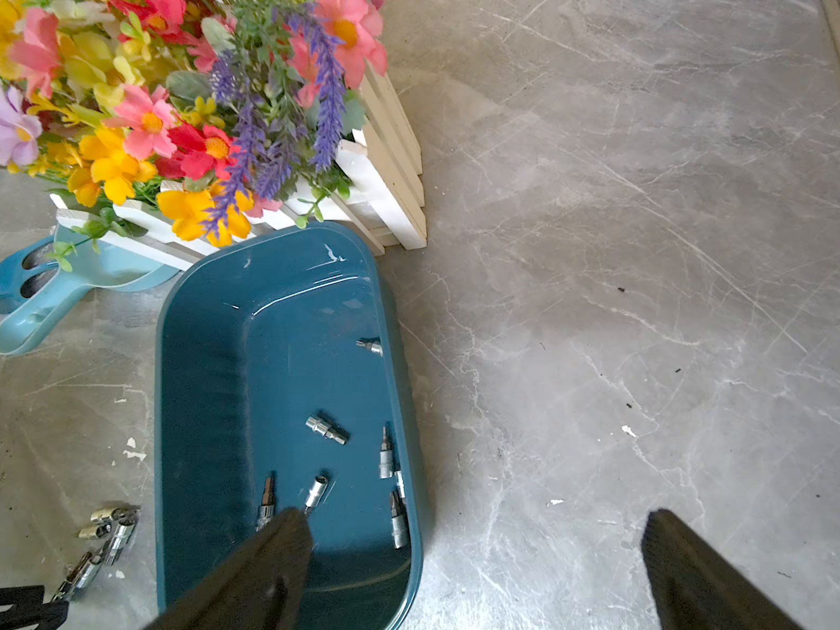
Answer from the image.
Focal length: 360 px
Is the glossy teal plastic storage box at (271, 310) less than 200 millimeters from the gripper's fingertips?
no
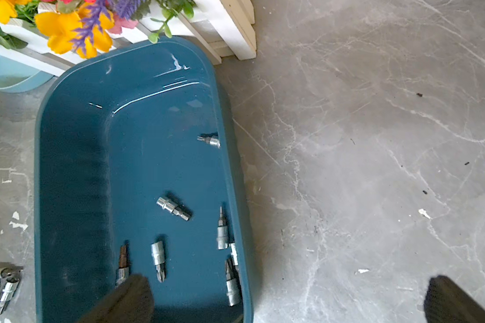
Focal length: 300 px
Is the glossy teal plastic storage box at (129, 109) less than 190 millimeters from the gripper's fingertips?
no
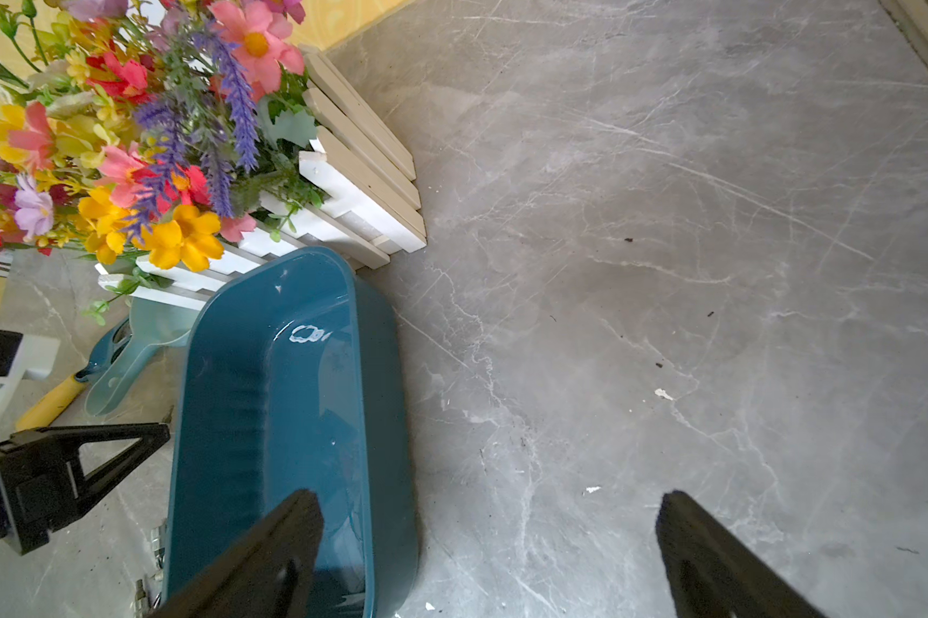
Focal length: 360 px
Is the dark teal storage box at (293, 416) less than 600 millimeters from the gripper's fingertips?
yes
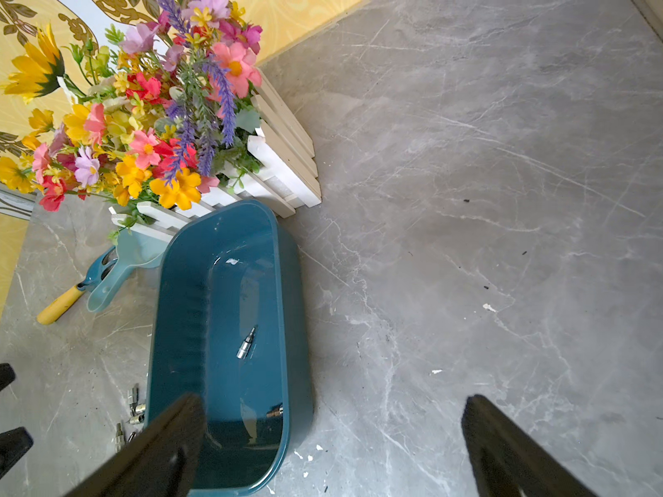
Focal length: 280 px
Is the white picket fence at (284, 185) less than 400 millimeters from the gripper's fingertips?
yes
